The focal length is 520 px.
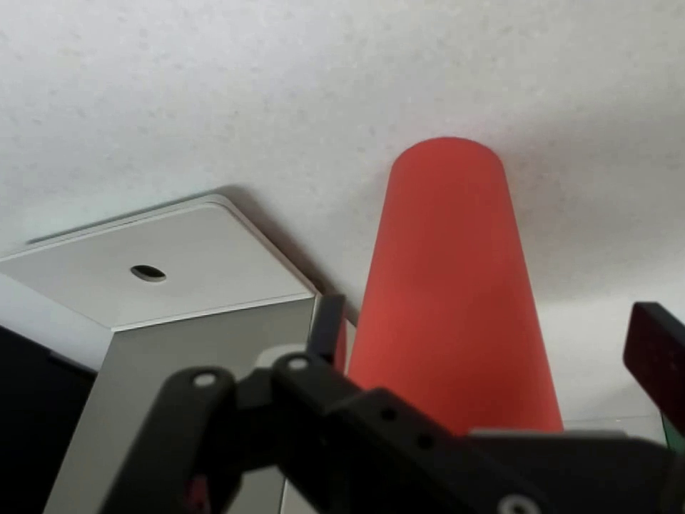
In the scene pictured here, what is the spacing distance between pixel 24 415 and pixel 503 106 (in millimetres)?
485

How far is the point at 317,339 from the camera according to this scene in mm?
130

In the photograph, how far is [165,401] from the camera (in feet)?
0.34

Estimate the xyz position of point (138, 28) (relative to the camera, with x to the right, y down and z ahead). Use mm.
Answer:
(-81, -92, 220)

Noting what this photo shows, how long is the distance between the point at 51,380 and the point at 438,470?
1.751 feet

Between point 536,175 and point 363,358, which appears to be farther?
point 536,175

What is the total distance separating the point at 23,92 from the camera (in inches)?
10.14

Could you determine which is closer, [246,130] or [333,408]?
[333,408]

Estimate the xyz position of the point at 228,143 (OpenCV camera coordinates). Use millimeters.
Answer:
(-56, -57, 267)

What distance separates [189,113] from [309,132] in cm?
5.6

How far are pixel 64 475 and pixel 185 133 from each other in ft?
0.82

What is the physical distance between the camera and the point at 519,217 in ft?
0.93

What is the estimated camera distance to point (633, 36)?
19.1 centimetres

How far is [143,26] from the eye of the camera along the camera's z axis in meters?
0.22

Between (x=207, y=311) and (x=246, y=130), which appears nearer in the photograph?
(x=246, y=130)

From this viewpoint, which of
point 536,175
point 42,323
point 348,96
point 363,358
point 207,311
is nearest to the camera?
point 363,358

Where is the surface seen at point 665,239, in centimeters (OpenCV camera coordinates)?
(18.5, -1.0, 28.4)

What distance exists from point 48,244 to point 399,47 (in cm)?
24.2

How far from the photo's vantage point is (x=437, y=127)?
240mm

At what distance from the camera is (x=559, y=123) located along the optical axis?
229mm

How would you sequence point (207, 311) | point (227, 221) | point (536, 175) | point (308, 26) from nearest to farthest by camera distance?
1. point (308, 26)
2. point (536, 175)
3. point (227, 221)
4. point (207, 311)

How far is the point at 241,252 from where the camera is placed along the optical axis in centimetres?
30.9
